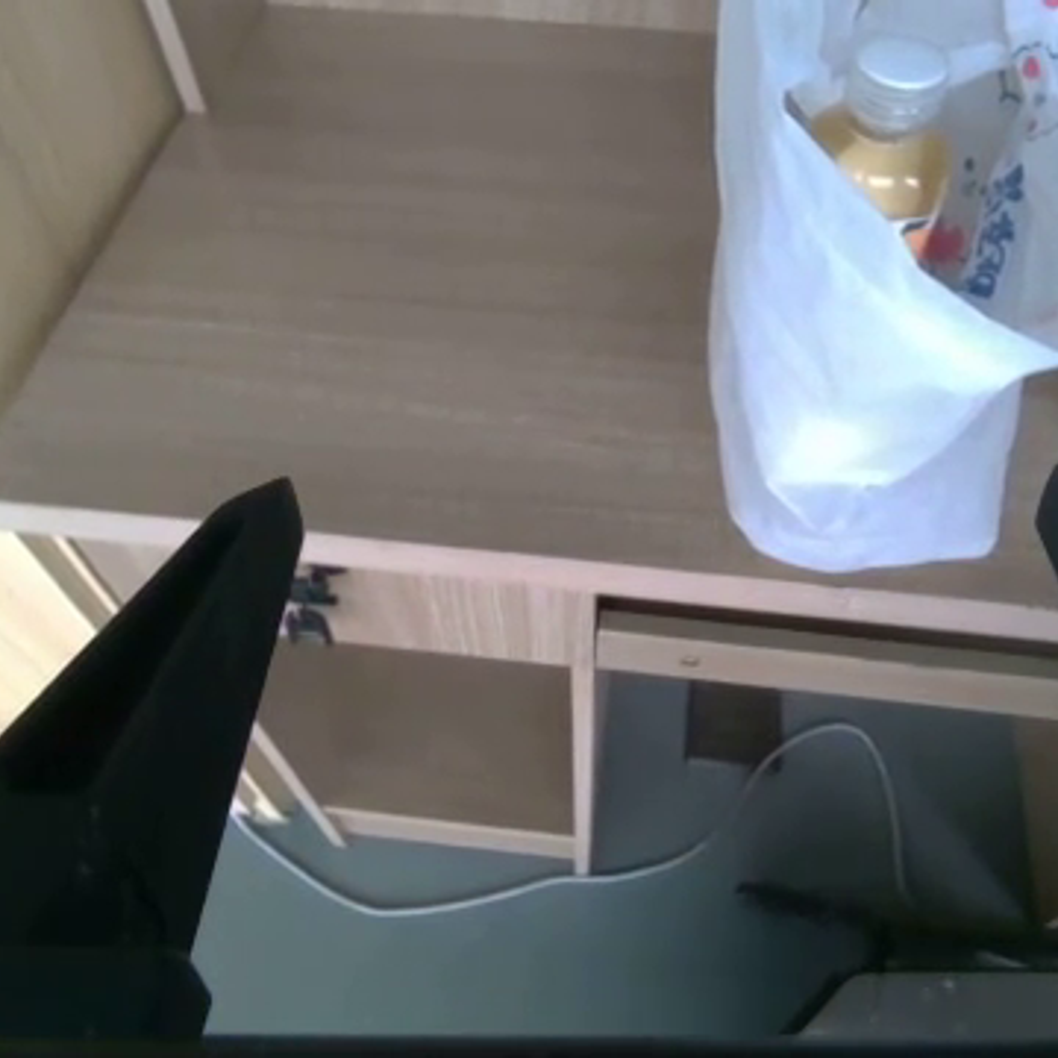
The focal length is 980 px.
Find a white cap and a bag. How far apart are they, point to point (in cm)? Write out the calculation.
White cap: at (900, 69), depth ≈ 36.8 cm
Bag: at (874, 354), depth ≈ 30.6 cm
Difference in the image plane ≈ 12.6 cm
Depth difference = 36.8 − 30.6 = 6.2 cm
Distance = √(difference in the image plane² + depth difference²) = √(12.6² + 6.2²) = 14.0 cm
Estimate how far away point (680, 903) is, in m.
1.022
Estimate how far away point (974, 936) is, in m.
1.002
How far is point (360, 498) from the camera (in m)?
0.462
